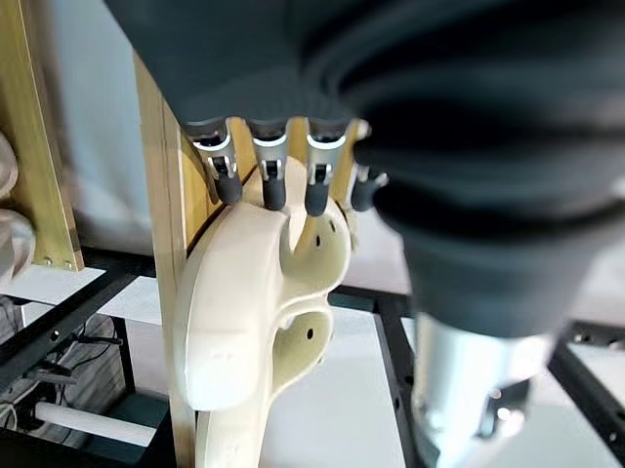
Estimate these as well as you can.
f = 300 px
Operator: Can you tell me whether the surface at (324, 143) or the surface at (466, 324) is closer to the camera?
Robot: The surface at (466, 324).
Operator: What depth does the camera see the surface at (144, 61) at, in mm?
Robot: 68 millimetres.
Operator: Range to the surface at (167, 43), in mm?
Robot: 60 millimetres.
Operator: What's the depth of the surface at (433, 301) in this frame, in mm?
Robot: 67 millimetres.
